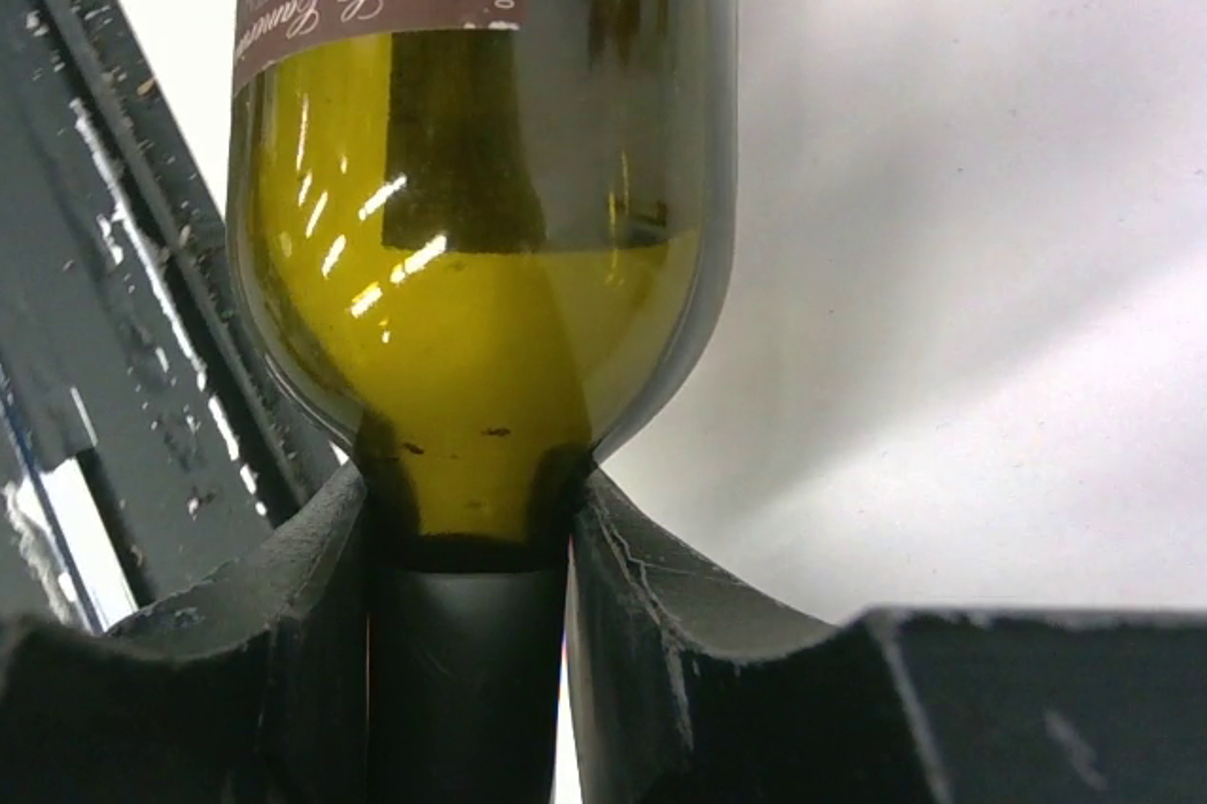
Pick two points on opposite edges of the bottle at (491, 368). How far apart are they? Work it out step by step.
Real size ~ 5.6 cm
Opposite edges: (272, 367), (688, 370)
Size in pixels = sqrt((688 - 272)**2 + (370 - 367)**2) = 416 px
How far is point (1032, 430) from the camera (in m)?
0.159
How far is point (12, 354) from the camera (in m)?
0.232
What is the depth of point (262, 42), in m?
0.101
